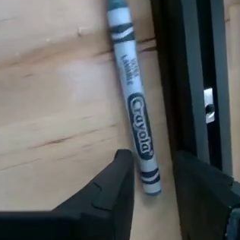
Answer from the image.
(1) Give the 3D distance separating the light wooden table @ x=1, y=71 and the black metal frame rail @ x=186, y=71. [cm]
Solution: approximately 6.8 cm
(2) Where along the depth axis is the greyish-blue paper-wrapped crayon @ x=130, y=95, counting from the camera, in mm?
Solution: approximately 98 mm
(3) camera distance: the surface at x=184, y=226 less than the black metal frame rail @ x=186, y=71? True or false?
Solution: false
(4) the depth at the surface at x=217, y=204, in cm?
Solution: approximately 6.3 cm
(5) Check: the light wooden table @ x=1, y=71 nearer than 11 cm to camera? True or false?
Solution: true
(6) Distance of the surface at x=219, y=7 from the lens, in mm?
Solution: approximately 96 mm
